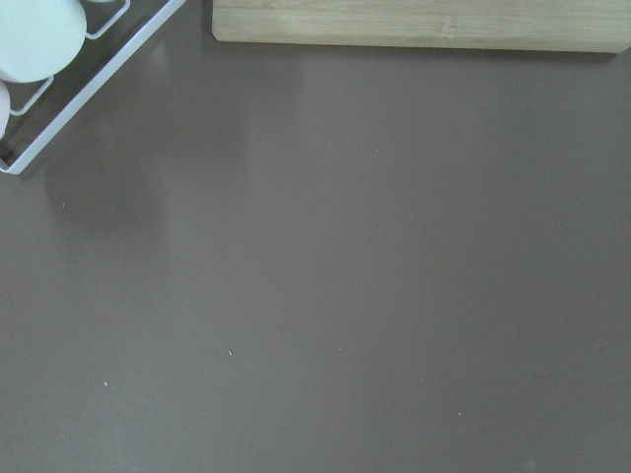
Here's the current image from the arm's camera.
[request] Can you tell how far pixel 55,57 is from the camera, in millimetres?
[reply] Approximately 290 millimetres
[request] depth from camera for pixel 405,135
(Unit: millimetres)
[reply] Approximately 374 millimetres
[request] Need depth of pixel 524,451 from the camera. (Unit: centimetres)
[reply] Approximately 37.0 centimetres
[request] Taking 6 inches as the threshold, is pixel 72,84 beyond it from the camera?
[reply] Yes
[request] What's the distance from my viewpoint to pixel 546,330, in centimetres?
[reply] Approximately 36.9 centimetres
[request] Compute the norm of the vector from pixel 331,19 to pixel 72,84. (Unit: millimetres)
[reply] Approximately 219 millimetres
